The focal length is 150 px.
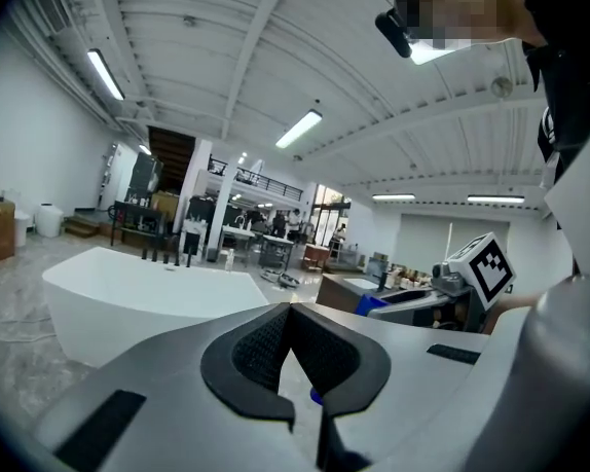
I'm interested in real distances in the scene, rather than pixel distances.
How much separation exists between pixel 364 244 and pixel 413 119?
4170mm

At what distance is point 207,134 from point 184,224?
204.9 centimetres

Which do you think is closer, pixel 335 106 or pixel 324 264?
pixel 335 106

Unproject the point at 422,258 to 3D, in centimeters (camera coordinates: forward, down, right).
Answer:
(397.3, 72.8, 387.3)

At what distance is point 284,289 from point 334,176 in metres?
3.274

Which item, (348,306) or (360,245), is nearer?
(348,306)

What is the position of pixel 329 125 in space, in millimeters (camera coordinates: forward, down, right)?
(2152, -1778, 579)

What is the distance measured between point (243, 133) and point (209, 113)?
37.36 inches

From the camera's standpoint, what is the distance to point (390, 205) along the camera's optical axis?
15.183 ft

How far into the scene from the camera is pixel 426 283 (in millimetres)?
3817

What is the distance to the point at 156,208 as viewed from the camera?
2.473m

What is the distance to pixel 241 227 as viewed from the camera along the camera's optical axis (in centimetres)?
351.2

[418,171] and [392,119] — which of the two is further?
[418,171]

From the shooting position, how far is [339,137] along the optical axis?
2.391 m

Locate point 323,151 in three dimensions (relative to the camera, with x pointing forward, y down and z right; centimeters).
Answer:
(280.9, -167.0, 57.7)

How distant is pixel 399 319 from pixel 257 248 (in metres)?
4.767

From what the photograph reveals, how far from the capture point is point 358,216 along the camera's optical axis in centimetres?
516.9

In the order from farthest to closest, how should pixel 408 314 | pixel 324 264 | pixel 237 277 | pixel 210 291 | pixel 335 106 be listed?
pixel 324 264 → pixel 335 106 → pixel 237 277 → pixel 210 291 → pixel 408 314

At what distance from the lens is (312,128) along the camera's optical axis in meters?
2.305

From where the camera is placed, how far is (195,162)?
307.7 centimetres

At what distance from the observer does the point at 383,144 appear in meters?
2.214

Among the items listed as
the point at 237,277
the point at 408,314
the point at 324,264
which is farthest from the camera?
the point at 324,264

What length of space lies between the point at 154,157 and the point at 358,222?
19.985 ft
